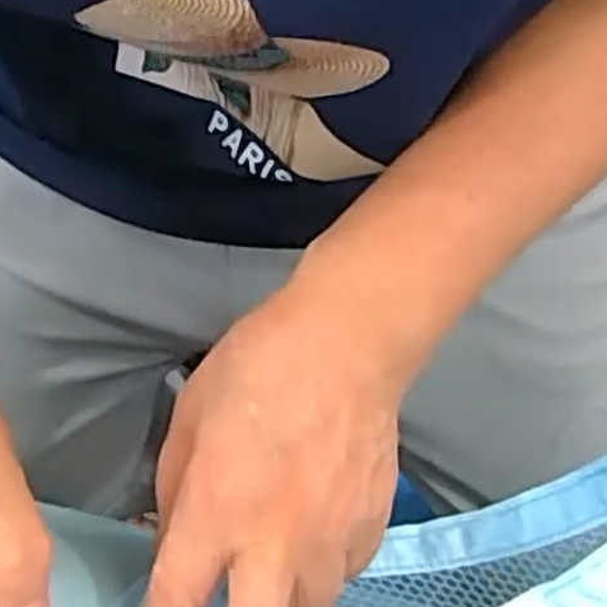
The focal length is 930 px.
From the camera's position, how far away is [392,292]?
301 mm

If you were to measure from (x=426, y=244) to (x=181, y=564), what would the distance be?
124 millimetres

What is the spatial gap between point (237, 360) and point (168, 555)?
0.201ft

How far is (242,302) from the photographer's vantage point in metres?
0.495

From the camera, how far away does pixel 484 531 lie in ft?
1.170

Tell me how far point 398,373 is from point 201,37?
0.126 metres

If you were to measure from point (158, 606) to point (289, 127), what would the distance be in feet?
0.578

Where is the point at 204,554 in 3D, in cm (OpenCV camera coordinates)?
(-3.0, 7.4, 29.1)

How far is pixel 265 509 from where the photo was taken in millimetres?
288

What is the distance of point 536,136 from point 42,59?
0.217 metres

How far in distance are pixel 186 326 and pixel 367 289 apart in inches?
8.61

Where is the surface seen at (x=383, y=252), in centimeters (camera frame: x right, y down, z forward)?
(2.6, -1.7, 30.1)

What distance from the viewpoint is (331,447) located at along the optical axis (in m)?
0.295

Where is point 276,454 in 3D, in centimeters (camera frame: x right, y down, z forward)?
(-0.8, 4.5, 28.9)

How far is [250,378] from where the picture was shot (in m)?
0.298

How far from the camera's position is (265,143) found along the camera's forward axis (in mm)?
378

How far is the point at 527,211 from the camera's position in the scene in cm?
30.7

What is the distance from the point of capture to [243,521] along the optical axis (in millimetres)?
287
